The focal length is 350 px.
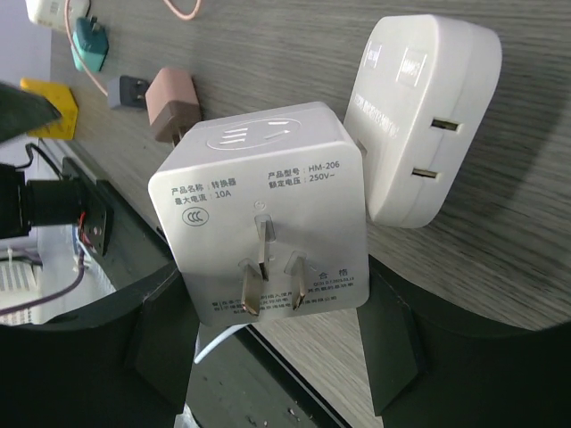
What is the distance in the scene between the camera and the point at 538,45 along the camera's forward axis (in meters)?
0.121

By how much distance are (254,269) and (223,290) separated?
0.013 meters

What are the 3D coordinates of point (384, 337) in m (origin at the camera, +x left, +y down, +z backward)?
(-0.028, 0.035, -0.099)

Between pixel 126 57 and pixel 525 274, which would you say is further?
pixel 126 57

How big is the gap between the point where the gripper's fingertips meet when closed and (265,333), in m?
0.108

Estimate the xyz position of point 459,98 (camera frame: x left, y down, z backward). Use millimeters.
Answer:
(-44, -30, -89)

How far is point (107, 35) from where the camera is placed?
403 millimetres

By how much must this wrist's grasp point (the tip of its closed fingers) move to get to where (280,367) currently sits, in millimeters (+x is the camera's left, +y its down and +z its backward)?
(1, 85, -82)

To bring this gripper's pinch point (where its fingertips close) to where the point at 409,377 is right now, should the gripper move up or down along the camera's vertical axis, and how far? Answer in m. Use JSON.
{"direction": "down", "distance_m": 0.020}

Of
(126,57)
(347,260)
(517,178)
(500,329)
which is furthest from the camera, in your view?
(126,57)

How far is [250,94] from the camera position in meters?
0.231

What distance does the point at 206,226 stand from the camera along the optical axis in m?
0.101

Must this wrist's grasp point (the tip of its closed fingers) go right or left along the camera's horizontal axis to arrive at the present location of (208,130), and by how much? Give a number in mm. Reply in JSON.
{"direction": "left", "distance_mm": 25}

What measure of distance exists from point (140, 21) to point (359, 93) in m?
0.307

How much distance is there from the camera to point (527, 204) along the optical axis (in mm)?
126

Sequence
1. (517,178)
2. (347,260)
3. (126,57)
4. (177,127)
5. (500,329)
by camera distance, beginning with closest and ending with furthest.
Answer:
(500,329) → (347,260) → (517,178) → (177,127) → (126,57)

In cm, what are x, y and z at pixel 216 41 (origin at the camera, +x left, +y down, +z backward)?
(5.1, -12.6, -25.3)

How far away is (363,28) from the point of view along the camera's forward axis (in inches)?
6.64

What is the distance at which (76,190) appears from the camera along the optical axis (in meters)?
0.457

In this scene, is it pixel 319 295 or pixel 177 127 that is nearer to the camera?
pixel 319 295

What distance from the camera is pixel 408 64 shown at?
9.6cm

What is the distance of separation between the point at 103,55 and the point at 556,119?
1.469ft

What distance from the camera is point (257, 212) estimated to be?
99 mm

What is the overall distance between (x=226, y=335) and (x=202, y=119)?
0.167 m

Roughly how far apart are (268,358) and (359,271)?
0.157 metres

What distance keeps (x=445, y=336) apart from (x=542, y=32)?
0.391 feet

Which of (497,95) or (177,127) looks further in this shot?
(177,127)
